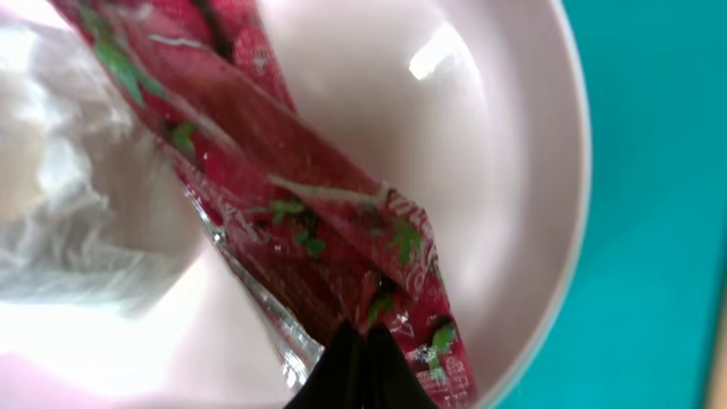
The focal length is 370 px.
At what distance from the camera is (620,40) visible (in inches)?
3.84

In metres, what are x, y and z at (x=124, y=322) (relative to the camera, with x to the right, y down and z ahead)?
(-0.076, 0.037, 0.115)

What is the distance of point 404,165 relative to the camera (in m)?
0.105

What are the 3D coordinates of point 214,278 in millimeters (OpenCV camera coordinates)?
(-46, 22, 113)

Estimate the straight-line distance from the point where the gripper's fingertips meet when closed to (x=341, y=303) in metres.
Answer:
0.010

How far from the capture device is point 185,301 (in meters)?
0.115

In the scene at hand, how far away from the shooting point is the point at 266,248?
0.328 feet

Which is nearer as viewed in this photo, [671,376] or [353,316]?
[353,316]

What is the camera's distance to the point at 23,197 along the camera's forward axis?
0.099 m

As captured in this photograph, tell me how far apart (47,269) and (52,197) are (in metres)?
0.021

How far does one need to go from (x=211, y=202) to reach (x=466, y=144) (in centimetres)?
7.1

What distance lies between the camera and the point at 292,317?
0.104 m

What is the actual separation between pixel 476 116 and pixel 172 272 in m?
0.099

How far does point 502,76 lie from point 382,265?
55 millimetres

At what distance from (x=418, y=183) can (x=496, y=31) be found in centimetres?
4.3

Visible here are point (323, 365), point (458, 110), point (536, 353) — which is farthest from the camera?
point (536, 353)

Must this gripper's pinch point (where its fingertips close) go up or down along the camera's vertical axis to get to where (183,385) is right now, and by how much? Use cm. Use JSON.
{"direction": "down", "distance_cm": 2.6}

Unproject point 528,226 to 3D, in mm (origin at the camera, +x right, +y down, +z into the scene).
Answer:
(45, 6, 100)

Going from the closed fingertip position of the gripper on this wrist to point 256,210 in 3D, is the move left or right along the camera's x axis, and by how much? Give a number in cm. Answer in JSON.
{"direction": "left", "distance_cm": 2.8}

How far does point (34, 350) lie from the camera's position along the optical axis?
4.48 inches

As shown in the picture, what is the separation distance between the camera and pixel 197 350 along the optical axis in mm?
118

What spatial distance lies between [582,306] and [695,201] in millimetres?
44

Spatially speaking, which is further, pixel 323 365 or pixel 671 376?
pixel 671 376

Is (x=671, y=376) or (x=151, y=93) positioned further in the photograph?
(x=671, y=376)

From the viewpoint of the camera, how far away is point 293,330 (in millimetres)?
106

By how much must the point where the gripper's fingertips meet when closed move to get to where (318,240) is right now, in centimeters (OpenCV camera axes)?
(-1.1, -2.5, 0.2)

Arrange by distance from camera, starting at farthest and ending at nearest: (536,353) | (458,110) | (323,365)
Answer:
(536,353)
(458,110)
(323,365)
